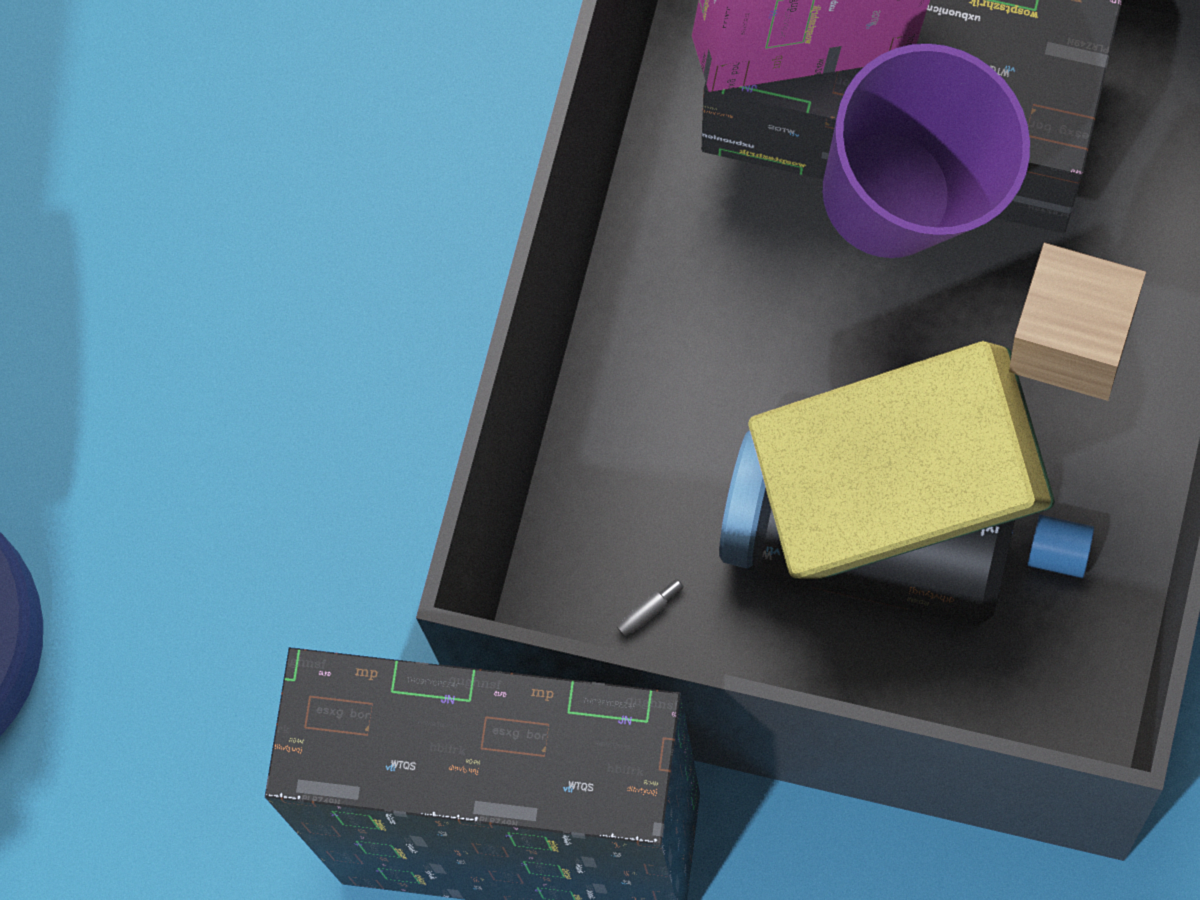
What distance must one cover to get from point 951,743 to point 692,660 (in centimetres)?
20.8

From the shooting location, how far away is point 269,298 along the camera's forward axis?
5.077ft

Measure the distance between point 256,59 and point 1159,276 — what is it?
1.430 ft

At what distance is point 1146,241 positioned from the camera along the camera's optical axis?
1525mm

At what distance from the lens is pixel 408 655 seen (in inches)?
58.88

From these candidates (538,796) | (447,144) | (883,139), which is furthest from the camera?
(447,144)

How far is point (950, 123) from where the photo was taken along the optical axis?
1.406 m

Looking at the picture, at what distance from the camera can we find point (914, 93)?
4.582 ft

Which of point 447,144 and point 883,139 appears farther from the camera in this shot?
point 447,144

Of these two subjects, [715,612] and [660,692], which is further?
[715,612]

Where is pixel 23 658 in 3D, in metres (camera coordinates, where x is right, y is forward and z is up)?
(-0.255, 1.474, -0.092)

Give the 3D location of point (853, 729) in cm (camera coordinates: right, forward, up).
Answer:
(10.1, 132.2, -11.1)

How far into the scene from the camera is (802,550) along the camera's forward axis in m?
1.398

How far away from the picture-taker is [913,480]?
4.531 feet

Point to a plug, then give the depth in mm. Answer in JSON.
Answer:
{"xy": [648, 608], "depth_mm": 1483}

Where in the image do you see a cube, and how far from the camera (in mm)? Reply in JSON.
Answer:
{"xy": [1076, 321], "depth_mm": 1349}

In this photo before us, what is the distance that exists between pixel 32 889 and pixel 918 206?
0.492m

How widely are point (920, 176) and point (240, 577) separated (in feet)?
1.172

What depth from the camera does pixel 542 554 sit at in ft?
4.926
